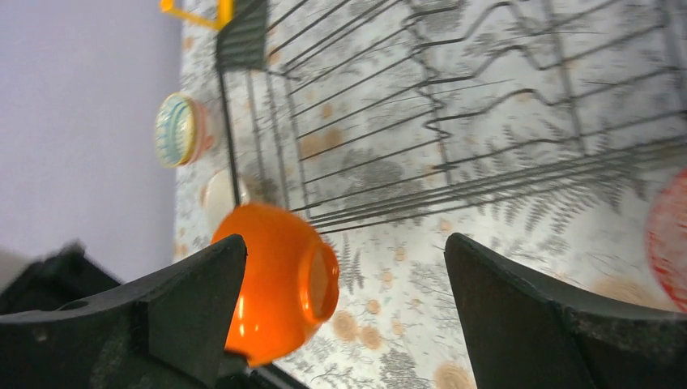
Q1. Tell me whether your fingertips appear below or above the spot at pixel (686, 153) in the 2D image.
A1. below

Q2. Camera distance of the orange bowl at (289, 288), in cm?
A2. ~21.3 cm

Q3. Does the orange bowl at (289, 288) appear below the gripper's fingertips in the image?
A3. yes

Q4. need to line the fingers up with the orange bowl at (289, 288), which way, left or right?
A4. left

